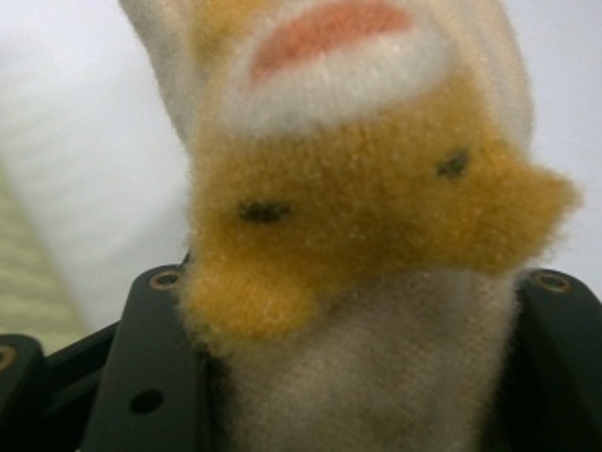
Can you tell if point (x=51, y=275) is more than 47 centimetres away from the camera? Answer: no
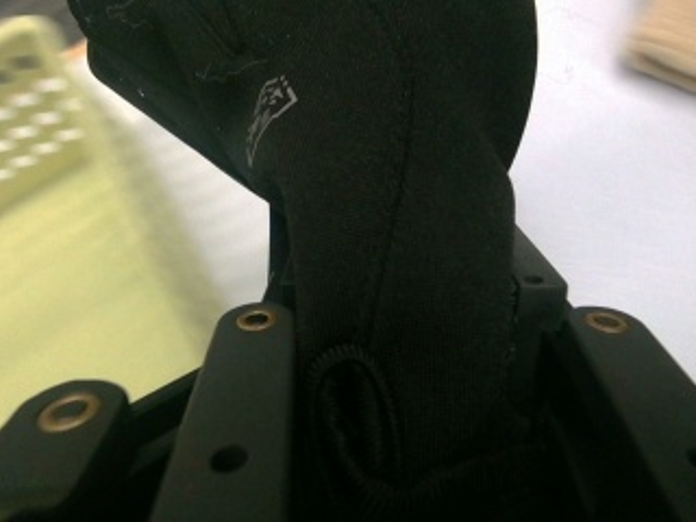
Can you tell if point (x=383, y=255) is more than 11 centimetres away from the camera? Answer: no
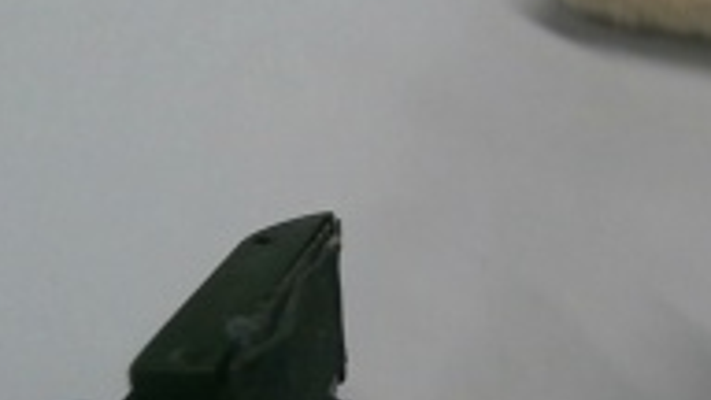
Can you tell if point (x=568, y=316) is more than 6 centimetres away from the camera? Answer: yes
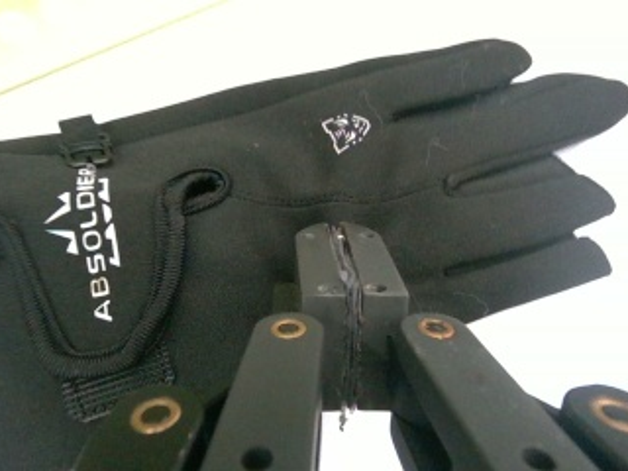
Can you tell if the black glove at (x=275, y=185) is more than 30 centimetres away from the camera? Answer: no
